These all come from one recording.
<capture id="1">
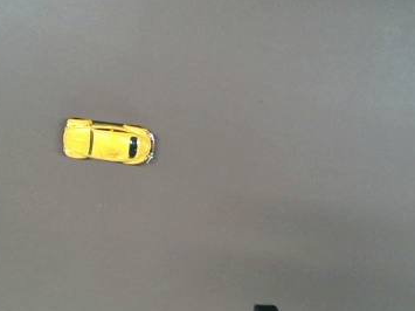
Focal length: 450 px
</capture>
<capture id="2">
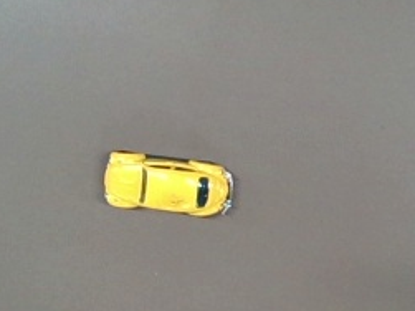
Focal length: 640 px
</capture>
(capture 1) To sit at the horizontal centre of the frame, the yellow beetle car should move right.
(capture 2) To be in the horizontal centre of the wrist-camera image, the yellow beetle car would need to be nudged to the right.
